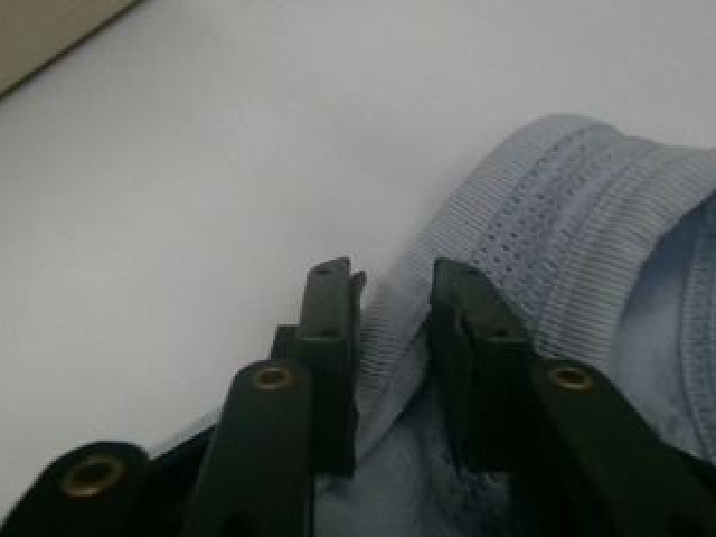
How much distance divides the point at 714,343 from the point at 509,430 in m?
0.05

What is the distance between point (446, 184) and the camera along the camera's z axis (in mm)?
129

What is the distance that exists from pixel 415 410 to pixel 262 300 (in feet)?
0.15

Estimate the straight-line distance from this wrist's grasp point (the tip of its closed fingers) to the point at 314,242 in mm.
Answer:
25

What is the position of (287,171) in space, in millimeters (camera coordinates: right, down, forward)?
(-19, -26, 132)

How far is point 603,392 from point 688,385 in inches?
1.47

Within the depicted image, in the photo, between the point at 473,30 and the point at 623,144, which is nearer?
the point at 623,144

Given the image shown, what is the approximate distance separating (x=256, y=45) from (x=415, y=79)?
0.167 feet

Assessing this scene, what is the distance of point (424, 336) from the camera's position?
92 mm

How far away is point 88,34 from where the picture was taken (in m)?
0.15

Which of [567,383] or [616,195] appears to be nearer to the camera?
[567,383]

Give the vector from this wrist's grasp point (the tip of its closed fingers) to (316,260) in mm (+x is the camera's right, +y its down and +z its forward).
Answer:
(-17, -8, 9)

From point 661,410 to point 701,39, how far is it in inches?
4.78

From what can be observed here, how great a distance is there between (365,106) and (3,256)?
0.344ft

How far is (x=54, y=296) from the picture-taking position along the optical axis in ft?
0.39

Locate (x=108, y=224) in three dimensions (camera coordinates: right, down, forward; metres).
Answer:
(-0.066, -0.011, 0.126)

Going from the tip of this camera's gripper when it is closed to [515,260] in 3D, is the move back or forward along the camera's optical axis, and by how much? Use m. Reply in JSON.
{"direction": "back", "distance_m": 0.019}

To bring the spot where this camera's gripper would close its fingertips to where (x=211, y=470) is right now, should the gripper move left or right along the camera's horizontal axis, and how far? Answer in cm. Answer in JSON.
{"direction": "left", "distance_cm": 2.3}

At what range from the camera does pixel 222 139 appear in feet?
0.45

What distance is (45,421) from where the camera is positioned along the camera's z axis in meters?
0.11

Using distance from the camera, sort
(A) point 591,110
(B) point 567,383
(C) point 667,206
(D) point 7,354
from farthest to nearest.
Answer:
1. (A) point 591,110
2. (D) point 7,354
3. (C) point 667,206
4. (B) point 567,383

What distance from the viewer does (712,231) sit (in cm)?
9.5

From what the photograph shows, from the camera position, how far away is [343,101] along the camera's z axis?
14.1 cm

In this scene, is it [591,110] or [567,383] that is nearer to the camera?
[567,383]

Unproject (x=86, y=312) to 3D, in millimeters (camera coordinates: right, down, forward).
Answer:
(-66, 11, 117)

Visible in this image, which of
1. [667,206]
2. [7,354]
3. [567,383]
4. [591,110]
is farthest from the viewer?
[591,110]

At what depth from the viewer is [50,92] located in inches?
5.70
